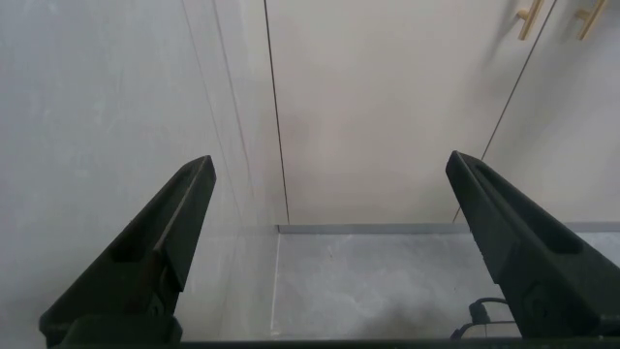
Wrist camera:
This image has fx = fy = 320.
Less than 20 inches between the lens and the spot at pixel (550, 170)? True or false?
False

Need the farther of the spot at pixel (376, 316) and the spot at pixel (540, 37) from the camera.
The spot at pixel (376, 316)

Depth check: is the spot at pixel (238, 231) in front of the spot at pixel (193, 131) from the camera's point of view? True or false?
False

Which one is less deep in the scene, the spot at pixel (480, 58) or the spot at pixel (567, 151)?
The spot at pixel (480, 58)

